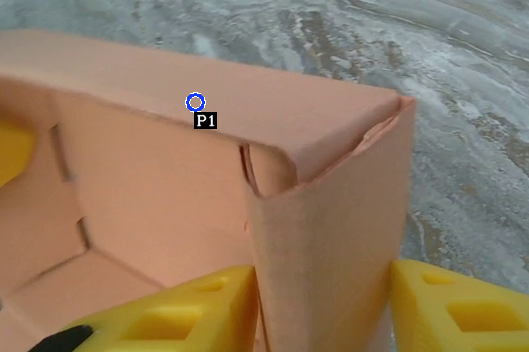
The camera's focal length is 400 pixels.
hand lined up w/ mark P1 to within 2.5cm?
No

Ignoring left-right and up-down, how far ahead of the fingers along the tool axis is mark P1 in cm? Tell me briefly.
Close to 0.5cm.

